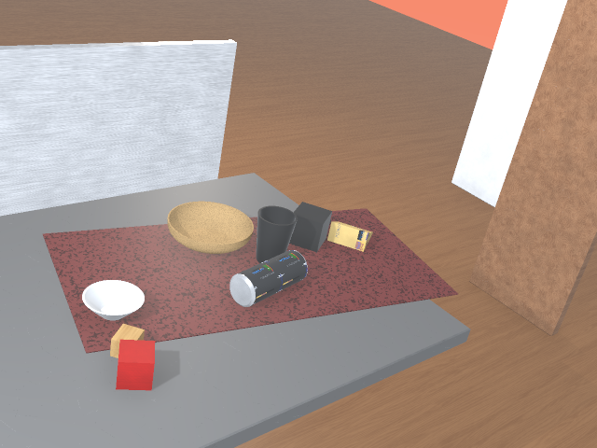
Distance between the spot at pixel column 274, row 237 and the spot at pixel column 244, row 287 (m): 0.132
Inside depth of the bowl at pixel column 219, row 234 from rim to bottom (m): 0.036
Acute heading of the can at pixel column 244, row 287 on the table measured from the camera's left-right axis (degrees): 50
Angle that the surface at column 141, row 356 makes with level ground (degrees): 0
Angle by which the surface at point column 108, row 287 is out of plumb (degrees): 41
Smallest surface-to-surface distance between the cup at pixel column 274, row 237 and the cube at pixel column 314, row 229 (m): 0.042
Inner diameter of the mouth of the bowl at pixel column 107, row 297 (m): 0.079
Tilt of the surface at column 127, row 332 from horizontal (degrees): 0
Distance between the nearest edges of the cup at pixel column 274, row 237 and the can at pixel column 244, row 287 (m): 0.013
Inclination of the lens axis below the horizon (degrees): 28
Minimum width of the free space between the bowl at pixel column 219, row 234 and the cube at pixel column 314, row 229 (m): 0.069
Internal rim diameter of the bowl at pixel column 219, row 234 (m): 0.143
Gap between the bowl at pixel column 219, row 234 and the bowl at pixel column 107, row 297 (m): 0.152
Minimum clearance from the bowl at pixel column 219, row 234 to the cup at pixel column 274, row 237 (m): 0.011
